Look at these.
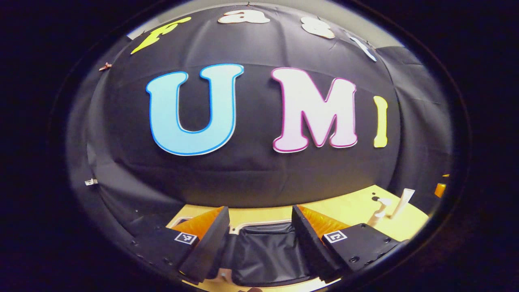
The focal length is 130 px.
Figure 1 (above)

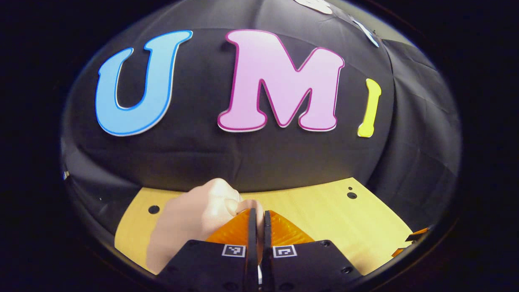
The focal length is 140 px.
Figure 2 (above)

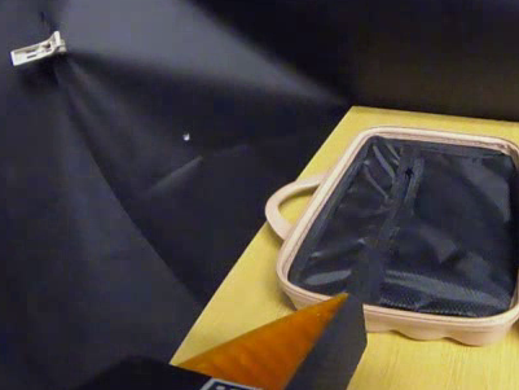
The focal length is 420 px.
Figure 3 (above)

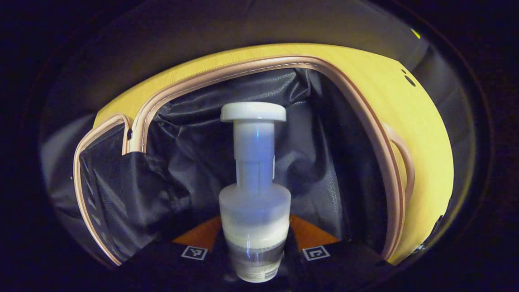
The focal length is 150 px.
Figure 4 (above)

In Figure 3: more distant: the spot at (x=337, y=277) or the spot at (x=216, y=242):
spot at (x=216, y=242)
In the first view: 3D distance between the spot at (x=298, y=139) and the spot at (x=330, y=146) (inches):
5.6
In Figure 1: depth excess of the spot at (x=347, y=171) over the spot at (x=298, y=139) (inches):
2.7
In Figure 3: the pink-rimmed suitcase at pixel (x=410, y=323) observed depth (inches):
13.3
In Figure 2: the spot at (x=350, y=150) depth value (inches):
18.4
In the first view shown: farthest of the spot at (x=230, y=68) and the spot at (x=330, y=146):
spot at (x=330, y=146)
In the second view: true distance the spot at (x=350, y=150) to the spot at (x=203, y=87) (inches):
22.5
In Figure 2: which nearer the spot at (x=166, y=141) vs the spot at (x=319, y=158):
spot at (x=166, y=141)
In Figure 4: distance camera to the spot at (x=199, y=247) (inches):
2.3
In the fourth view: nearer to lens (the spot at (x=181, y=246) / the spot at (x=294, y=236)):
spot at (x=181, y=246)
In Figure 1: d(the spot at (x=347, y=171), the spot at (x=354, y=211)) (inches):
9.3
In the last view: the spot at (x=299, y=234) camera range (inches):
3.1
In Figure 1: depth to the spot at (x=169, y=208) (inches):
18.7
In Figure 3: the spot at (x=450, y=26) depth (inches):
18.5
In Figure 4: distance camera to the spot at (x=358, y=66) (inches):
8.3
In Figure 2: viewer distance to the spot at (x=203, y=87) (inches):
9.9
